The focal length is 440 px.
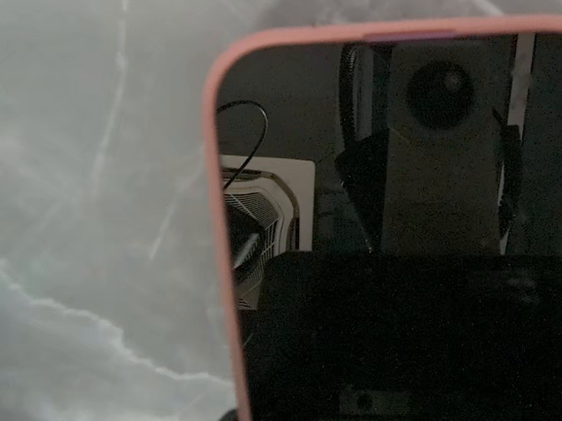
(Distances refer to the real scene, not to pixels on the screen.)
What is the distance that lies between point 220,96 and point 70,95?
3.5cm

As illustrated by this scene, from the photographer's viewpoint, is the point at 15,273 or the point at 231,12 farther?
the point at 15,273

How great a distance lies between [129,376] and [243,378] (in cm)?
3.3

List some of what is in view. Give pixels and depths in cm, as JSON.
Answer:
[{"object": "pink phone case", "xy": [217, 206], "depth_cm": 9.1}]

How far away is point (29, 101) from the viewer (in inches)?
4.26

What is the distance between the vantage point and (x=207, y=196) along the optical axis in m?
0.101

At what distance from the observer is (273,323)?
0.091 meters

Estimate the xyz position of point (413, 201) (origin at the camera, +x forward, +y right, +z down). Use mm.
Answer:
(77, 24, -1)

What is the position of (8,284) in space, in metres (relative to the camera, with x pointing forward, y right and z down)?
(0.120, -0.055, 0.014)

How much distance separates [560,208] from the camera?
6.8cm

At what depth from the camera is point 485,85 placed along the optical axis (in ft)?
0.225

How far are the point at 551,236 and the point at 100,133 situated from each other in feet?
0.302

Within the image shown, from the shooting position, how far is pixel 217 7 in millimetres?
91

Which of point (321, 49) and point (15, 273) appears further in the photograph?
point (15, 273)

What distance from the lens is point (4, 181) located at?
0.114 meters

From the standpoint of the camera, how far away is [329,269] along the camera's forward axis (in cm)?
8.5

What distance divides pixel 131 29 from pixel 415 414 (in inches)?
3.53

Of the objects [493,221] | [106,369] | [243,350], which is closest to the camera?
[493,221]
